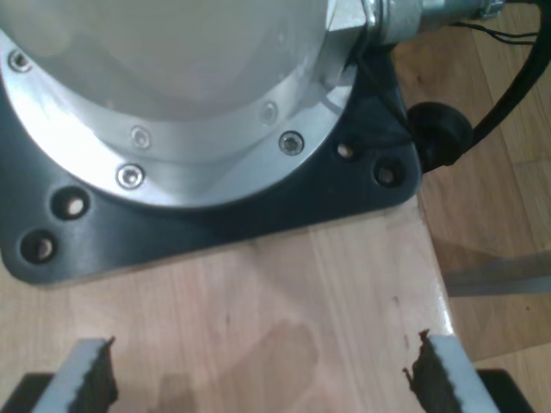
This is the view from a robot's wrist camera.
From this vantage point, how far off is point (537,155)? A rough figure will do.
Roughly 1.03 metres from the viewpoint.
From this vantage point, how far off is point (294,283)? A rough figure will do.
Roughly 0.19 metres from the viewpoint.
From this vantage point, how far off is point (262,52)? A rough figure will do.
Roughly 0.09 metres from the viewpoint.
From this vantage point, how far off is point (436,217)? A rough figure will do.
Roughly 1.00 metres from the viewpoint.
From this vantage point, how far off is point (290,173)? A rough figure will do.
Roughly 0.17 metres from the viewpoint.
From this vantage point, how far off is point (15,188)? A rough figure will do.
Roughly 0.18 metres from the viewpoint.
